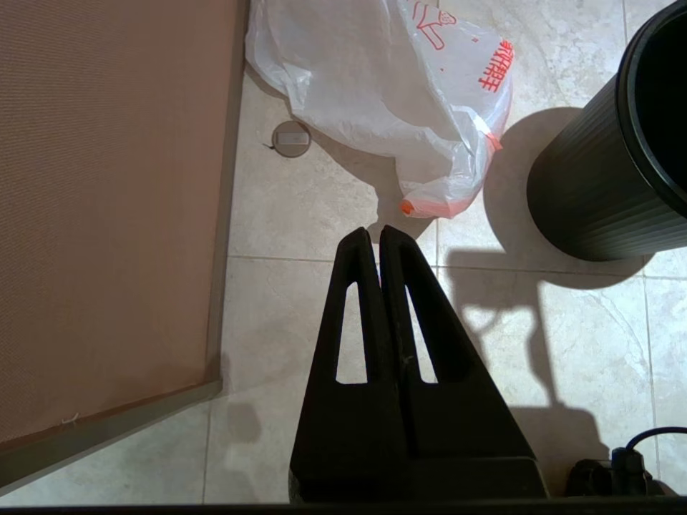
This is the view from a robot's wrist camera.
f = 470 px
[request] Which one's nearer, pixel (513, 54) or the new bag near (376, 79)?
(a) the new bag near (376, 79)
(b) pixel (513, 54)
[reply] (a)
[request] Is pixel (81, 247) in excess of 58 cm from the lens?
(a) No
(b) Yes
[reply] (a)
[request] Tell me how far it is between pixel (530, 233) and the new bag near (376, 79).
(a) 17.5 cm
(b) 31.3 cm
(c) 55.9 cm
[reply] (b)
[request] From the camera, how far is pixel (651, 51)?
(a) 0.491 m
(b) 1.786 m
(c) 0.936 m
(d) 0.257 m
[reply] (a)
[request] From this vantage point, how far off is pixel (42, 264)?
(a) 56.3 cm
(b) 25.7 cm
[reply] (b)
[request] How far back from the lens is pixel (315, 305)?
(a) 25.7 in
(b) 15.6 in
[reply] (a)
